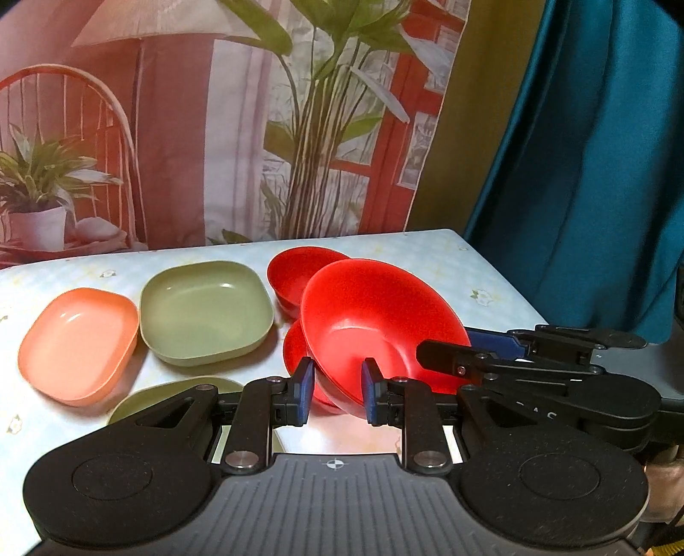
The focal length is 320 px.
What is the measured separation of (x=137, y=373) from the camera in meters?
0.276

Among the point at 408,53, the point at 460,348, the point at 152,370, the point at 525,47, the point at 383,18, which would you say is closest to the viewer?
the point at 460,348

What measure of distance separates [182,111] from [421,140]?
16.06 inches

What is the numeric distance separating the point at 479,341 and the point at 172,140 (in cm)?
47.7

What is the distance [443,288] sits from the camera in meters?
0.482

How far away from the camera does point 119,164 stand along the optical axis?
0.388 metres

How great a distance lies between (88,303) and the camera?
300mm

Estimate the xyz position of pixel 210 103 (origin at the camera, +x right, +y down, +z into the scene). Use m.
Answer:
(-0.182, -0.271, 0.385)

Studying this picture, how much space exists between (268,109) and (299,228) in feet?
0.745

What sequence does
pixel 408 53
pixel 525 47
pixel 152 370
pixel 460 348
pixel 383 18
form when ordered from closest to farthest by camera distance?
pixel 460 348, pixel 152 370, pixel 383 18, pixel 408 53, pixel 525 47

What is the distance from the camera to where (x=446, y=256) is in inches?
22.14

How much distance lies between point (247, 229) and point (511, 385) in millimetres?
508

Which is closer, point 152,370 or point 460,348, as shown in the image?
point 460,348

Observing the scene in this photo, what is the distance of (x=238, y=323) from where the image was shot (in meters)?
0.352

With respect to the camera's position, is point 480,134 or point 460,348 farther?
point 480,134

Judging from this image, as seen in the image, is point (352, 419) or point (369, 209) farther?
point (369, 209)

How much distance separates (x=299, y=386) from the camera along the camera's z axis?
0.361ft

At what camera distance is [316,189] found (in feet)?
1.760

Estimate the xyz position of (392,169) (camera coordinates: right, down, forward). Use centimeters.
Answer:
(10.5, -21.8, 55.1)

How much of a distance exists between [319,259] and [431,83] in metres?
0.368

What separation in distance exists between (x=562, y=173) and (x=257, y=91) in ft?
1.678

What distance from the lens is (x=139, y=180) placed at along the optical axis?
1.385 ft

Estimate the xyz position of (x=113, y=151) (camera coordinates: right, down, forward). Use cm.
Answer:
(-34.2, -21.2, 37.1)
